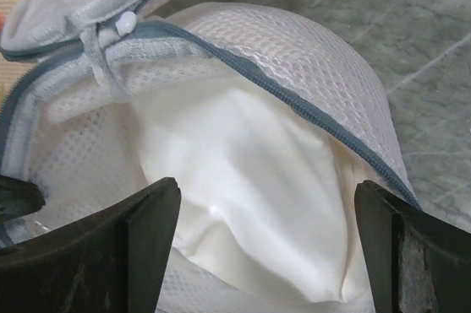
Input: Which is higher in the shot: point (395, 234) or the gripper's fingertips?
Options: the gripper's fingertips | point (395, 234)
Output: the gripper's fingertips
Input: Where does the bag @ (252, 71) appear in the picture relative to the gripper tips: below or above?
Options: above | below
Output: above
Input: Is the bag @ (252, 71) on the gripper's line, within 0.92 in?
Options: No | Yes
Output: No
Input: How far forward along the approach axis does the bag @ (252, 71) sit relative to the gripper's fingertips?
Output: 2.2 cm
